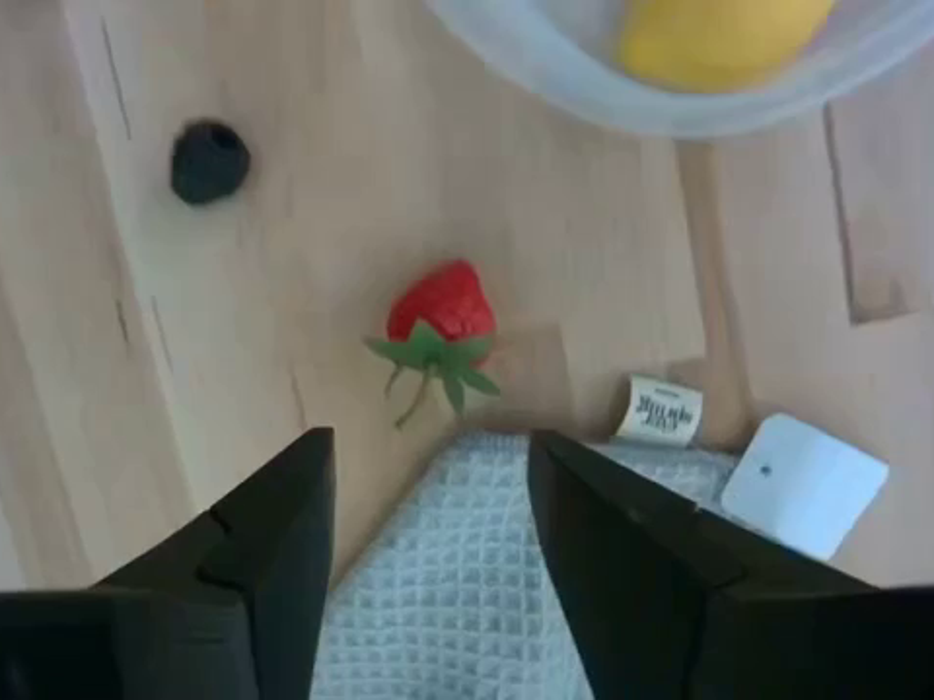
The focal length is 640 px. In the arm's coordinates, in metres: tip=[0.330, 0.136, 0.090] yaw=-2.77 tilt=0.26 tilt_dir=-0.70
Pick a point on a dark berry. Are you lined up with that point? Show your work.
Dark berry: at (211, 158)
Spot straight below the gripper: (461, 366)
Gap right in the picture ≈ -0.076 m
Gap up in the picture ≈ 0.065 m
Picture right, in the arm's axes = (cos(yaw), sin(yaw)) = (cos(-2.77), sin(-2.77)) = (-0.932, -0.363)
Picture up, in the arm's axes = (-sin(yaw), cos(yaw)) = (0.363, -0.932)
Move = gap right × picture right + gap up × picture up = -0.076 × (-0.932, -0.363) + 0.065 × (0.363, -0.932) = (0.094, -0.033) m
Goal = tip + move = (0.330, 0.136) + (0.094, -0.033) = (0.424, 0.103) m
Length of the move = √(0.094² + (-0.033)²) = 0.100 m
Lined up (within 0.02 m)? 0.100 ≥ 0.02, so no
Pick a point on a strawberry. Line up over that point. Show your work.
Strawberry: at (440, 319)
Spot straight below the gripper: (461, 366)
Gap right in the picture ≈ -0.007 m
Gap up in the picture ≈ 0.016 m
Picture right, in the arm's axes = (cos(yaw), sin(yaw)) = (cos(-2.77), sin(-2.77)) = (-0.932, -0.363)
Picture up, in the arm's axes = (-sin(yaw), cos(yaw)) = (0.363, -0.932)
Move = gap right × picture right + gap up × picture up = -0.007 × (-0.932, -0.363) + 0.016 × (0.363, -0.932) = (0.012, -0.012) m
Goal = tip + move = (0.330, 0.136) + (0.012, -0.012) = (0.342, 0.124) m
Length of the move = √(0.012² + (-0.012)²) = 0.017 m
Lined up to begin with (within 0.02 m)? 0.017 < 0.02, so yes
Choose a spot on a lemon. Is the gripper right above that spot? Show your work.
Lemon: at (699, 45)
Spot straight below the gripper: (461, 366)
Gap right in the picture ≈ 0.059 m
Gap up in the picture ≈ 0.089 m
Picture right, in the arm's axes = (cos(yaw), sin(yaw)) = (cos(-2.77), sin(-2.77)) = (-0.932, -0.363)
Picture up, in the arm's axes = (-sin(yaw), cos(yaw)) = (0.363, -0.932)
Move = gap right × picture right + gap up × picture up = 0.059 × (-0.932, -0.363) + 0.089 × (0.363, -0.932) = (-0.023, -0.104) m
Goal = tip + move = (0.330, 0.136) + (-0.023, -0.104) = (0.307, 0.032) m
Length of the move = √((-0.023)² + (-0.104)²) = 0.107 m
Lined up (within 0.02 m)? 0.107 ≥ 0.02, so no
